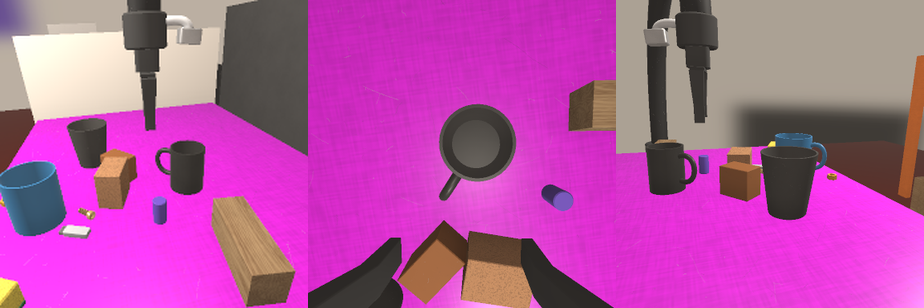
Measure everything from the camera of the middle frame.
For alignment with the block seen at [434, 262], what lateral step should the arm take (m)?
Seen from the wrist camera, the block seen at [434, 262] is offset from the fingertips by 0.036 metres left.

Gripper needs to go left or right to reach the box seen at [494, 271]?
To bring the tool in line with the box seen at [494, 271], nudge it right.

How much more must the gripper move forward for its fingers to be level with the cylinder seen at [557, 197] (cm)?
Depth-wise, along the approach, the cylinder seen at [557, 197] lies in front of the fingers by 9.7 centimetres.

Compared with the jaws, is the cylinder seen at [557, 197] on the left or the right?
Compared with the jaws, the cylinder seen at [557, 197] is off to the right.

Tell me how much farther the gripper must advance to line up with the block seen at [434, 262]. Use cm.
Along the tool axis, the block seen at [434, 262] sits beyond the tool tip by 8.1 centimetres.

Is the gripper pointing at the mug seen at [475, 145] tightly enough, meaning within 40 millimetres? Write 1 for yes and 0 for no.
0

